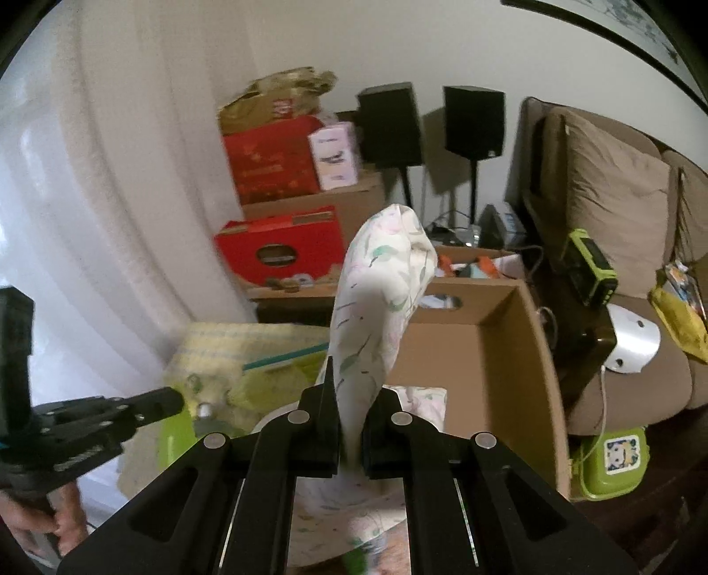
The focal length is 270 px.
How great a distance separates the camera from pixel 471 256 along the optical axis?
2.336ft

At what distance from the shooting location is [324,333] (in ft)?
1.411

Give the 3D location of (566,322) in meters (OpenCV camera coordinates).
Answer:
(0.429, 0.056, 0.402)

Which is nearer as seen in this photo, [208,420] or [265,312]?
[208,420]

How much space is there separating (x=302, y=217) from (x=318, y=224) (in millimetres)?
56

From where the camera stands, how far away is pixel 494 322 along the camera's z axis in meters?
0.362

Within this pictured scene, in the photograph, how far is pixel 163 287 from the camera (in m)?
0.439

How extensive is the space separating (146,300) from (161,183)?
227 mm

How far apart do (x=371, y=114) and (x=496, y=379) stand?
632mm

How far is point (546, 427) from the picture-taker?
0.187m

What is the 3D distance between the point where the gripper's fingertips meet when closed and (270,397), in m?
0.280

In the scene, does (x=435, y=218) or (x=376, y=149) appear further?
(x=435, y=218)

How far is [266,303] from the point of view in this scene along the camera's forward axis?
0.783 m

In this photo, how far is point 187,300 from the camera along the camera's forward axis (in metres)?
0.538

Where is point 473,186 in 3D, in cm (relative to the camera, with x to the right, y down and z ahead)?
(42.6, -36.1, 79.5)

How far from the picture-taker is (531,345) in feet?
0.845

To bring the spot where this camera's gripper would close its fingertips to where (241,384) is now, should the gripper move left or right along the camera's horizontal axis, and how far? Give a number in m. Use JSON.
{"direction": "left", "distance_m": 0.156}

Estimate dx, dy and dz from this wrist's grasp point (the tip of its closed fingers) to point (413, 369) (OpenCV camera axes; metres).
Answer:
(0.089, 0.066, 0.223)

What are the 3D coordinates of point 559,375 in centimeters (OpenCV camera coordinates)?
(43.4, 16.6, 41.2)

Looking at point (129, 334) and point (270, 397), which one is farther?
point (129, 334)

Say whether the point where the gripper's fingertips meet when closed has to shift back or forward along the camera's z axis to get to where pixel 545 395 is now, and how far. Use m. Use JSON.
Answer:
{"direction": "forward", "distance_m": 0.075}

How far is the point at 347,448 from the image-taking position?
79 millimetres

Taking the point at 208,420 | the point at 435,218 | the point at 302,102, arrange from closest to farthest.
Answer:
the point at 208,420
the point at 302,102
the point at 435,218

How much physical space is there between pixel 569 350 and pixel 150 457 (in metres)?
0.759

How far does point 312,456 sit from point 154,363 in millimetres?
629

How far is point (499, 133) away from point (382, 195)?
423mm

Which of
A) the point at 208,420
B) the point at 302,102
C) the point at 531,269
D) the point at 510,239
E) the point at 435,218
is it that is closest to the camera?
the point at 208,420
